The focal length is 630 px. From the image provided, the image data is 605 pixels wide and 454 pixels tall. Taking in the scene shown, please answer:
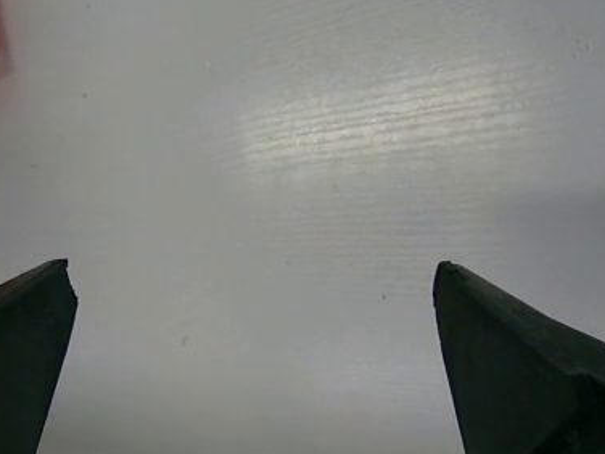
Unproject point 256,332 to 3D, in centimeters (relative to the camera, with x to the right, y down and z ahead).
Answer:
(-2.8, 6.3, 38.5)

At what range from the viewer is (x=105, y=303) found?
44.5cm

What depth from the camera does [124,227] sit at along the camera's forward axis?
426 mm

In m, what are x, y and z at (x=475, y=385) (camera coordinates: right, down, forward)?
(0.032, 0.029, 0.121)

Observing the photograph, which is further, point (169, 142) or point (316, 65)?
point (169, 142)

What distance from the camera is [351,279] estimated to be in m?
0.348

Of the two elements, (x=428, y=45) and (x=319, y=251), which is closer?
(x=428, y=45)

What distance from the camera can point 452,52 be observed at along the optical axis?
0.303 meters

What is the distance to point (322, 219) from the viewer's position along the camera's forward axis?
0.351 m

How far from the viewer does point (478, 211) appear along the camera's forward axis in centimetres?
30.9

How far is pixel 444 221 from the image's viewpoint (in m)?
0.318

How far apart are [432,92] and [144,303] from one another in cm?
23.8

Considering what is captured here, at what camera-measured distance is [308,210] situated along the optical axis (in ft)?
1.163

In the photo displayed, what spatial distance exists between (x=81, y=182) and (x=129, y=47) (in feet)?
0.342

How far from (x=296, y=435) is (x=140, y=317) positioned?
0.133 metres

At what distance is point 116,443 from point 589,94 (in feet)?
1.264

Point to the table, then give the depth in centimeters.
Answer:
(312,137), 34.6 centimeters

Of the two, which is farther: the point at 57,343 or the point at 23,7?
the point at 23,7
